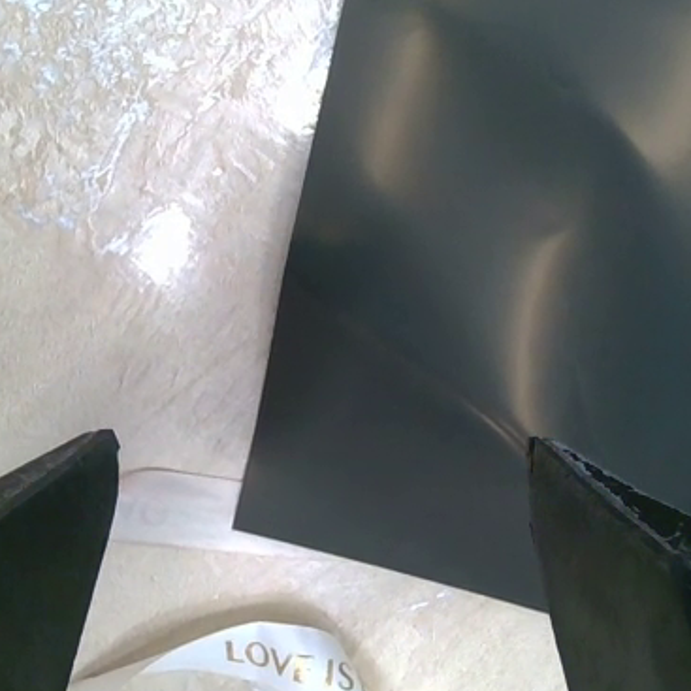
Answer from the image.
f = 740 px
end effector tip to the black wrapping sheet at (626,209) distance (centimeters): 15.1
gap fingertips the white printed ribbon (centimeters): 13.9
